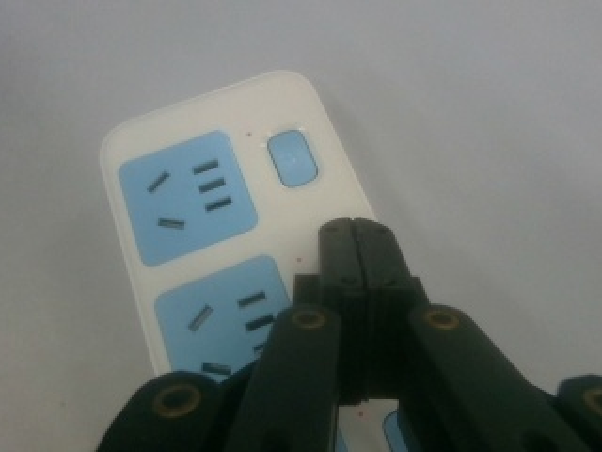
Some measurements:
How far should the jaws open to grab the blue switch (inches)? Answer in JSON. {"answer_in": 0.4}
